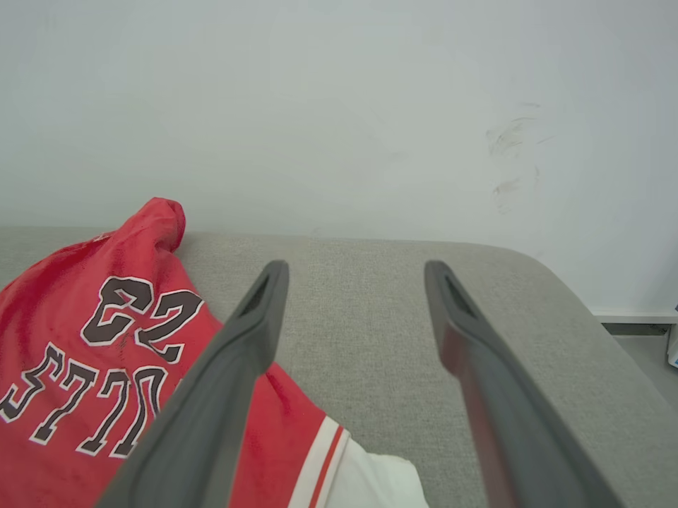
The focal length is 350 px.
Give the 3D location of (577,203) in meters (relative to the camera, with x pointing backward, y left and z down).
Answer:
(-0.636, -0.459, -0.098)

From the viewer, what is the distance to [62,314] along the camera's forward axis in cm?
28.8

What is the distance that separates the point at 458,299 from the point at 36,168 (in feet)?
2.60

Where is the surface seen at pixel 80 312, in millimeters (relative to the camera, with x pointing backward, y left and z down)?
(-280, 209, 48)

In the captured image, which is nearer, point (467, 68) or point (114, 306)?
point (114, 306)

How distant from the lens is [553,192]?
624mm

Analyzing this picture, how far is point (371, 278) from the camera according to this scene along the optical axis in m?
0.38

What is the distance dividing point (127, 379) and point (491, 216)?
24.62 inches

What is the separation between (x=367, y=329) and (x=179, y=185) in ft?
1.58

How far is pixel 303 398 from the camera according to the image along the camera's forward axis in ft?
0.79

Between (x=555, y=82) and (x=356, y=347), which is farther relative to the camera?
(x=555, y=82)

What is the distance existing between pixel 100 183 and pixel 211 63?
0.30 meters

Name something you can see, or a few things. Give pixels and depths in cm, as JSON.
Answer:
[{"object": "garment", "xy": [42, 339], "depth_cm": 27.4}, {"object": "pale wall", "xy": [353, 106], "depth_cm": 55.3}]

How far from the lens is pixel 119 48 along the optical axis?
51.3 centimetres

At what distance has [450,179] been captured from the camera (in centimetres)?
61.4

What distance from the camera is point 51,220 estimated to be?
2.184 ft

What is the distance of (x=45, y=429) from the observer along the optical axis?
0.22 meters

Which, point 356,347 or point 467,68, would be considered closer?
point 356,347
